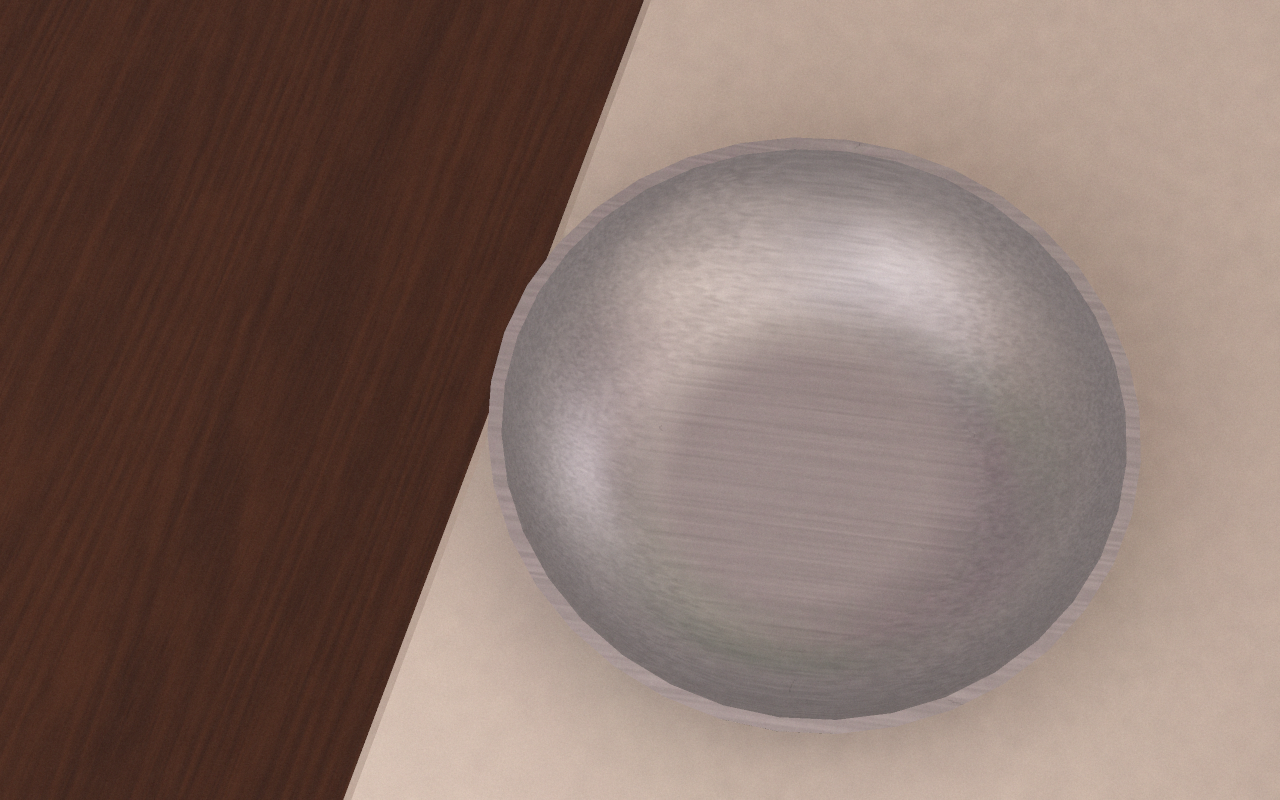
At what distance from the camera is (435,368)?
1427 millimetres

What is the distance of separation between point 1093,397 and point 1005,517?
0.107 ft

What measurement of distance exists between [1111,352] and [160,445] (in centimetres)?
82.6

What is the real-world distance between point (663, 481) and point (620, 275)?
47mm

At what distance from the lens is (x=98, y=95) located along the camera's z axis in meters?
1.49

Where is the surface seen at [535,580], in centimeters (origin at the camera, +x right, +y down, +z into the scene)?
(-2.2, 3.8, 62.7)

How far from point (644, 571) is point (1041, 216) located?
13.1 centimetres

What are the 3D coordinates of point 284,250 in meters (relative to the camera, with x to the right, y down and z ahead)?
(-0.171, -0.072, 1.452)

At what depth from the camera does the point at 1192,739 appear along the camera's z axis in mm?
650

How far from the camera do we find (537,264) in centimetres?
145.0

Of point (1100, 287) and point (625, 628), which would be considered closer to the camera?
point (625, 628)

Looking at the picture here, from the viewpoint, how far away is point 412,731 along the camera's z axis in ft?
2.13

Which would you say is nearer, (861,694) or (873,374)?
(861,694)

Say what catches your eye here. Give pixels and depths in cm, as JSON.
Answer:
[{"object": "bowl", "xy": [814, 435], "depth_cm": 67.5}]

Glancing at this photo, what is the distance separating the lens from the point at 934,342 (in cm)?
68.1

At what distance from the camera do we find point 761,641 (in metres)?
0.65

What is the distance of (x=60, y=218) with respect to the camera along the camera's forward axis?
145.8 cm
